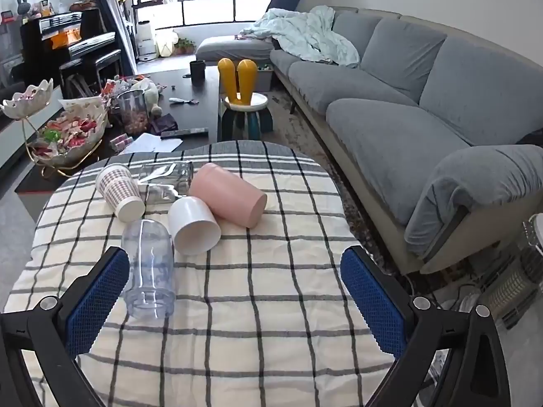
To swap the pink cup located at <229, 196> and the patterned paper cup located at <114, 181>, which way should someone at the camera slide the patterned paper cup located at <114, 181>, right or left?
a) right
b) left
a) right
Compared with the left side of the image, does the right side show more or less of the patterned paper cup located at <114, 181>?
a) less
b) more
a) less
